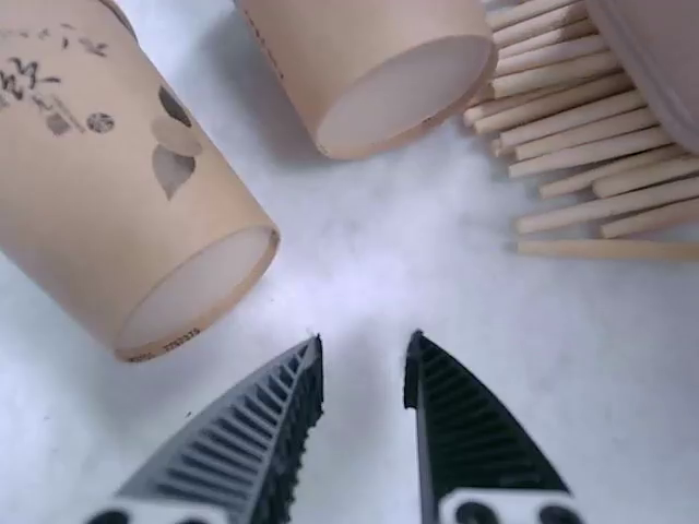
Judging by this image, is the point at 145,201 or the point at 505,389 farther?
the point at 505,389

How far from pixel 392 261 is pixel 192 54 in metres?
0.109

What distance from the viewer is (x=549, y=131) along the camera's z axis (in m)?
0.141

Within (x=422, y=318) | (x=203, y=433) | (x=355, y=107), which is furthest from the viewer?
(x=422, y=318)

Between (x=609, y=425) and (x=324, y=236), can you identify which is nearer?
(x=609, y=425)

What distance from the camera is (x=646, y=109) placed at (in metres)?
0.134

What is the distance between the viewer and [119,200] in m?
0.108

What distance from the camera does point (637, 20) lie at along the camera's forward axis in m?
0.132

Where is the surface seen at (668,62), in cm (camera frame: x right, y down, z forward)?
(8.2, -5.2, 12.7)

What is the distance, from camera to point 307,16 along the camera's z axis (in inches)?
4.50

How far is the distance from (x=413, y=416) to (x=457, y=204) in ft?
0.207

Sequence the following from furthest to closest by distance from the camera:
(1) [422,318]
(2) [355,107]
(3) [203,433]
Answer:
(1) [422,318] → (2) [355,107] → (3) [203,433]

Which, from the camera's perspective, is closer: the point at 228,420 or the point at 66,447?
the point at 228,420

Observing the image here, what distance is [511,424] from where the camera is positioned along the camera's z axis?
9.6 cm

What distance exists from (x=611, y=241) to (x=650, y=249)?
1.0cm

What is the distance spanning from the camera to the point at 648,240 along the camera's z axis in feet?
0.416

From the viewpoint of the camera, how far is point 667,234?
13.3cm

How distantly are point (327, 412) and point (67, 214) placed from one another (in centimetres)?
8.5

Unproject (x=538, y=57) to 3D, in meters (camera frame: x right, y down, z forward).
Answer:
(0.055, -0.061, 0.146)

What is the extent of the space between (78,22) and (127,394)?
4.24 inches

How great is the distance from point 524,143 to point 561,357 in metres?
0.061

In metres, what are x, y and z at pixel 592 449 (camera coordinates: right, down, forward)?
(0.062, 0.048, 0.127)

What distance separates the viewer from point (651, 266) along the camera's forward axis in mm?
134
